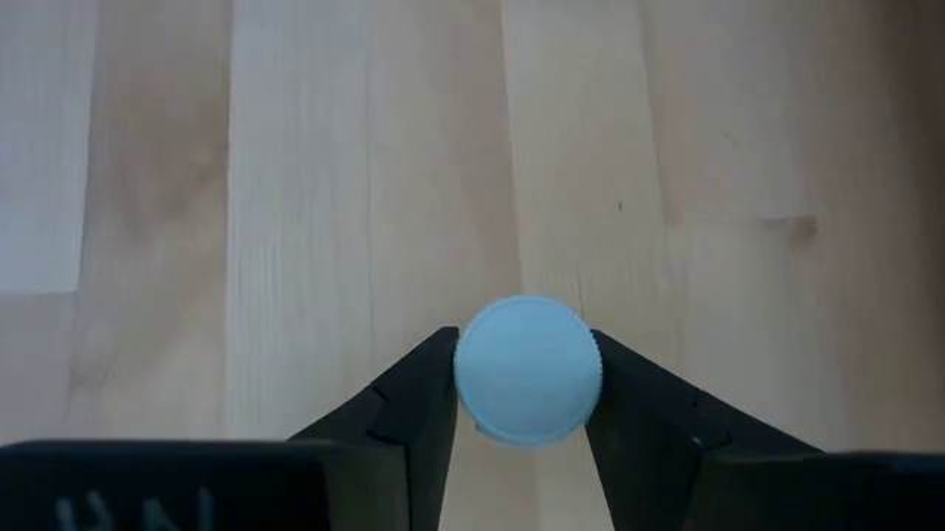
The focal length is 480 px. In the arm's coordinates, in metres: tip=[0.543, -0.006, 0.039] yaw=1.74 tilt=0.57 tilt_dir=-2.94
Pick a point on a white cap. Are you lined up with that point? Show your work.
White cap: pixel (527, 368)
Where the gripper would land: (521, 353)
Error right in the picture ≈ -0.001 m
Error up in the picture ≈ -0.003 m
Picture right, in the arm's axes = (cos(yaw), sin(yaw)) = (cos(1.74), sin(1.74)) = (-0.168, 0.986)
Picture up, in the arm's axes = (-sin(yaw), cos(yaw)) = (-0.986, -0.168)
Move = error right * picture right + error up * picture up = -0.001 * (-0.168, 0.986) + (-0.003) * (-0.986, -0.168) = (0.003, 0.000) m
Target = tip + move = (0.543, -0.006) + (0.003, 0.000) = (0.546, -0.006) m
Distance to move = sqrt(0.003^2 + 0.000^2) = 0.003 m
Lined up (within 0.02 m)? 0.003 < 0.02, so yes
